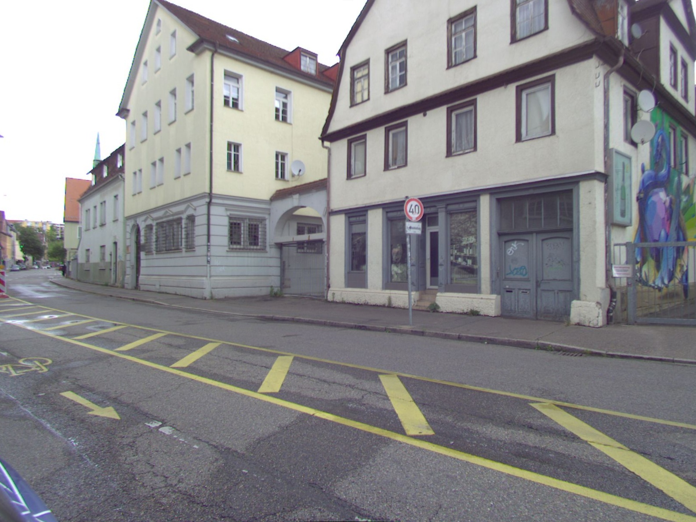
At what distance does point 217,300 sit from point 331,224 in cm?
486

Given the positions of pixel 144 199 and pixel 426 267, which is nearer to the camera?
pixel 426 267

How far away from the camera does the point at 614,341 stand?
814 cm

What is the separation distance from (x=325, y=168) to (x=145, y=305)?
7.70 m

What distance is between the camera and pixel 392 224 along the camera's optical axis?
45.5 feet

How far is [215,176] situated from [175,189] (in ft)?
6.55

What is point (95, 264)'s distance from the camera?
75.0ft

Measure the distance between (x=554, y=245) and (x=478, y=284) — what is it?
7.13 feet

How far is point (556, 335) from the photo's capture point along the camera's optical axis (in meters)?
8.82

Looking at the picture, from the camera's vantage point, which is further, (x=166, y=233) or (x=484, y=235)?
(x=166, y=233)

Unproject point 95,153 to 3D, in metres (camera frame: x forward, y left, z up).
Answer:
(23.20, 13.48, 5.57)

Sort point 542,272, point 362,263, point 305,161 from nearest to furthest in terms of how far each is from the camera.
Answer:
point 542,272, point 362,263, point 305,161

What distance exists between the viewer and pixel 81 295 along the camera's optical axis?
1815 centimetres

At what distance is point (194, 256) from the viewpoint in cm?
1981

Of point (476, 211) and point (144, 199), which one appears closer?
point (476, 211)

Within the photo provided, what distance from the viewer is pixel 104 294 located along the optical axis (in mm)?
17709

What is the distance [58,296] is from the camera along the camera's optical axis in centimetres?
1696

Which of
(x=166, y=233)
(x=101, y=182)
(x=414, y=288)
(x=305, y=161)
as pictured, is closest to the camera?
(x=414, y=288)

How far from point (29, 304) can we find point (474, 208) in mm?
14697

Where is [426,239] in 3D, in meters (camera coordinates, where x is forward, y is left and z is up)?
(13.28, -2.43, 0.66)

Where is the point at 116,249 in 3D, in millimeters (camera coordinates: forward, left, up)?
(21270, 11299, 558)

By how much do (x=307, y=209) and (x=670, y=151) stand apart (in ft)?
57.7

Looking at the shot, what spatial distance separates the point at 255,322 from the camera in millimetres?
10787
